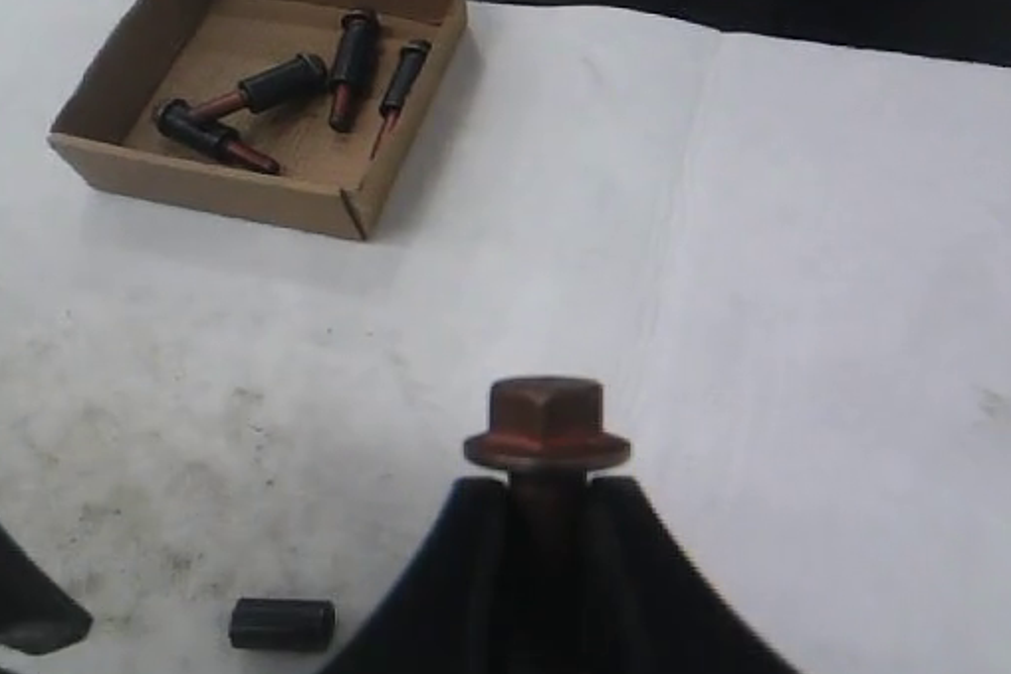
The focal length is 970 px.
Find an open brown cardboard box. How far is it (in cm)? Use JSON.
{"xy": [209, 183], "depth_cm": 44.7}
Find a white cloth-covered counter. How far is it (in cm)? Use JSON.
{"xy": [902, 341], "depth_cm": 40.4}
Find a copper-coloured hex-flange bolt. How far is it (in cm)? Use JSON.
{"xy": [548, 421], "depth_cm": 11.3}
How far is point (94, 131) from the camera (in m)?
0.48
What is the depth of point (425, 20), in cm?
52.7
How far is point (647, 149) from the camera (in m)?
0.47
